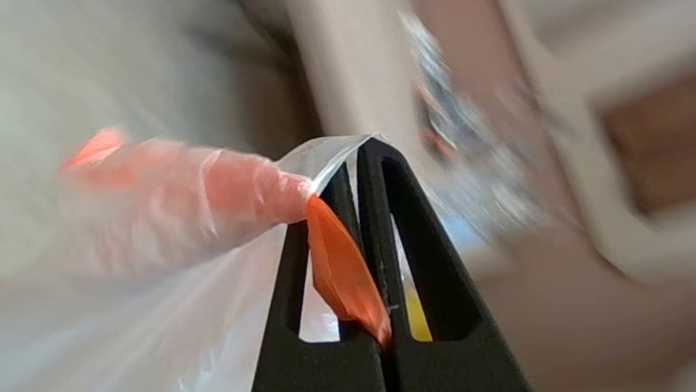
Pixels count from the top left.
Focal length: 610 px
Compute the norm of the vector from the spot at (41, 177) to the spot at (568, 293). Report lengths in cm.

The distance is about 97.1 cm.

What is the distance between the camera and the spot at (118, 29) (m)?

Close to 1.287 m.

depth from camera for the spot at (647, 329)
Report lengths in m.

About 1.085 m.

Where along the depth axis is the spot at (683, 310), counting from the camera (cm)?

It's roughly 105.4 cm from the lens.

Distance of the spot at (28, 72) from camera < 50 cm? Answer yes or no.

no

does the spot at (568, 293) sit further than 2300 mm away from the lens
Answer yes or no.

no

